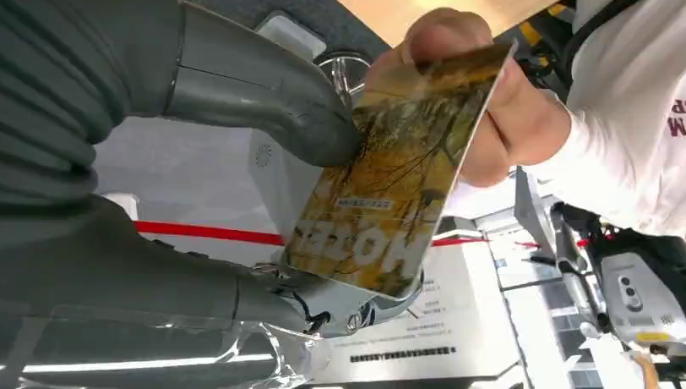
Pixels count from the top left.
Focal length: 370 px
Is the surface at (284, 218) more remote from the camera than the surface at (502, 20)?

Yes

Is the surface at (288, 42) more remote from the camera than the surface at (411, 11)?

Yes

Tell me how far into the scene the surface at (638, 350) sits, measured from the camera.

1.39 m

Estimate the camera's range to the surface at (630, 238).

1.49 m

